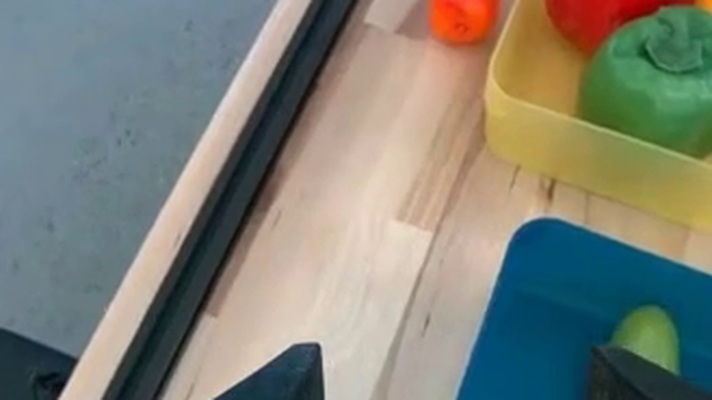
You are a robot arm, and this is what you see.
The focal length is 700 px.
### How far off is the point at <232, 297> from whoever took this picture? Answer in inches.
about 14.4 in

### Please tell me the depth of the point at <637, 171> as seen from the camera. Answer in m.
about 0.353 m

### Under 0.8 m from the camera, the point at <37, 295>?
no

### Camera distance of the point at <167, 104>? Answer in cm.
about 144.1 cm

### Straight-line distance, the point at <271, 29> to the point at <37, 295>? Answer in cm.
about 100.9 cm

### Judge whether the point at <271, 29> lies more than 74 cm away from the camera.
no

